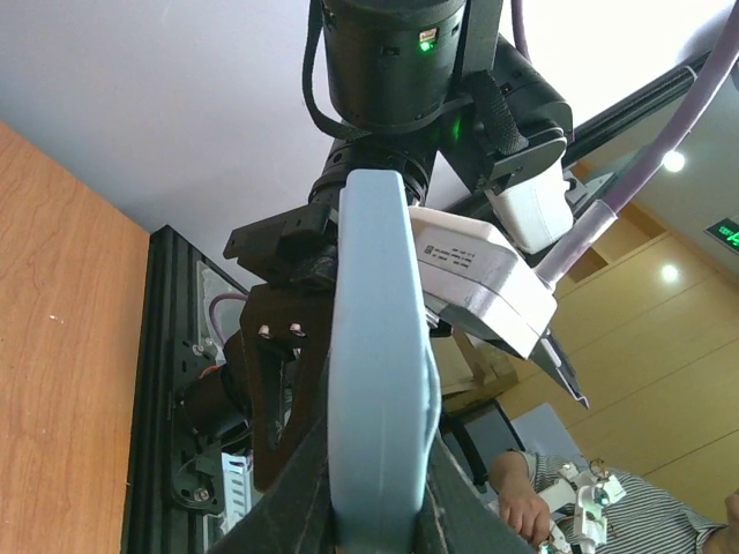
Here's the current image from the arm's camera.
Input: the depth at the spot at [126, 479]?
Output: Maybe 37.9cm.
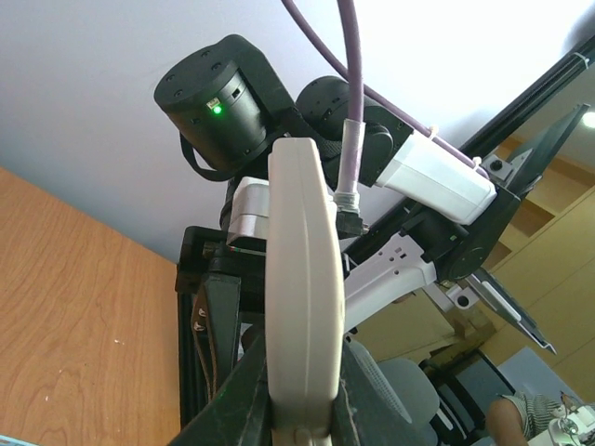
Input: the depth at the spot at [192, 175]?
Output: Maybe 65.0cm.
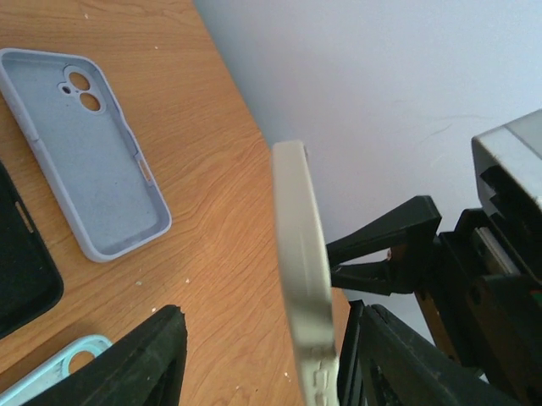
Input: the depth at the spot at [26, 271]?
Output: Maybe 18.2cm.
